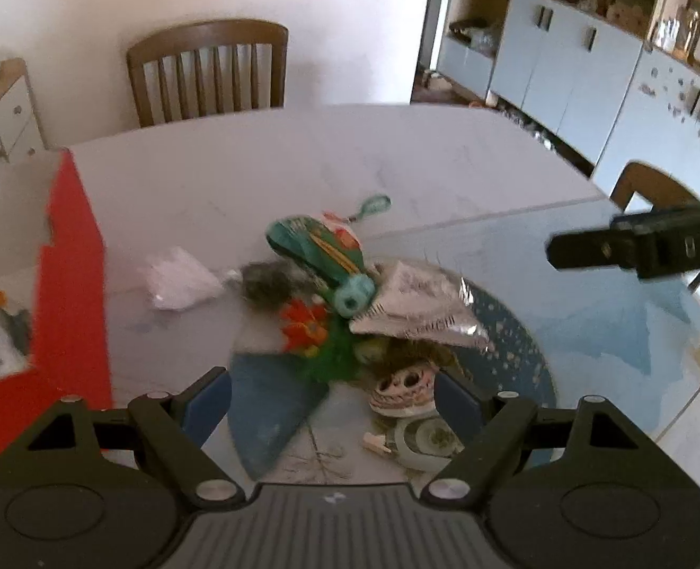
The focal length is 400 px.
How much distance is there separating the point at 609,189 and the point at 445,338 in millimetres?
2123

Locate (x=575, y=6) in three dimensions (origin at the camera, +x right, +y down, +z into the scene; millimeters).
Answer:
(1275, -1522, 1524)

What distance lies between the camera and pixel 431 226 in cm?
38.6

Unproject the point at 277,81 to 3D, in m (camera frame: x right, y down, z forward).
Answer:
(-0.202, -0.577, 1.012)

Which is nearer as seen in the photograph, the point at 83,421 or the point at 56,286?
the point at 83,421

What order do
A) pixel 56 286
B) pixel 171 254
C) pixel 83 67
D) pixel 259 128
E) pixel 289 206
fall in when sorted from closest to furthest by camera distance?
pixel 56 286 < pixel 171 254 < pixel 289 206 < pixel 259 128 < pixel 83 67

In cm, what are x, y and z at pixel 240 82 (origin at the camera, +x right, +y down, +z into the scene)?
(-31.0, -58.2, 100.9)

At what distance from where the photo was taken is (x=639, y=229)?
0.437ft

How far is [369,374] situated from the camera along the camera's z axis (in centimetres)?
26.6

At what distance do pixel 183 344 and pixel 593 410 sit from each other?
0.260 m

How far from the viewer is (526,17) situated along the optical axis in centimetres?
182.7

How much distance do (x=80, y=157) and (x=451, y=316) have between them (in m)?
0.488

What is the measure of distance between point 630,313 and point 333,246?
1.027ft

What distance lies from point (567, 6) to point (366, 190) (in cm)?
218.7

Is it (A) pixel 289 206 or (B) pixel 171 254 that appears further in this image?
(A) pixel 289 206

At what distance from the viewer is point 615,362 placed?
0.968 ft

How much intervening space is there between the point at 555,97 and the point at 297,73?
64.23 inches

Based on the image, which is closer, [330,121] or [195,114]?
[330,121]

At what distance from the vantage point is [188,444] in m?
0.074

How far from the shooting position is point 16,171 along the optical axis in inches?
8.95

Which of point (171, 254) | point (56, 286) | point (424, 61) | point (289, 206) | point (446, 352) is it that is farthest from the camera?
point (424, 61)

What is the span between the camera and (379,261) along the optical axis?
343 mm

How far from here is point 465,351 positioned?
11.43 inches
